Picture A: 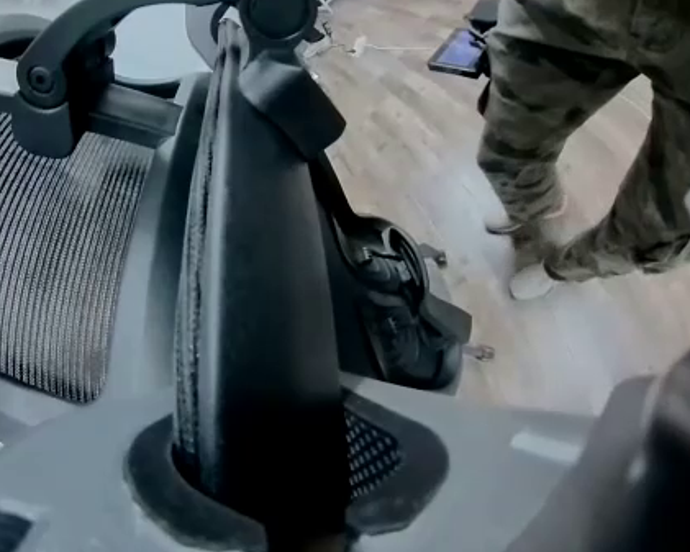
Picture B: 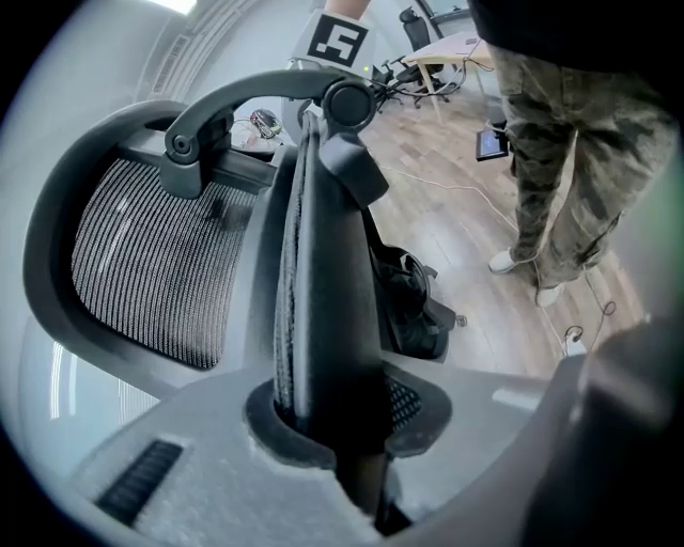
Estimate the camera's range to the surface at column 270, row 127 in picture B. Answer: 1.4 metres.
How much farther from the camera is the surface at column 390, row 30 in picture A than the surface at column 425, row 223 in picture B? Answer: 0.3 metres.
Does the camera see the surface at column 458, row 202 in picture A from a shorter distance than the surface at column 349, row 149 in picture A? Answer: Yes.
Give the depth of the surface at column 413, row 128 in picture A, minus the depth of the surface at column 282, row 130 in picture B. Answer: -0.4 metres.
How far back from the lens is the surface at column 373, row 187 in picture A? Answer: 1.2 metres.
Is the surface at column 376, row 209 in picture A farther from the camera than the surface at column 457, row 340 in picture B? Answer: Yes.
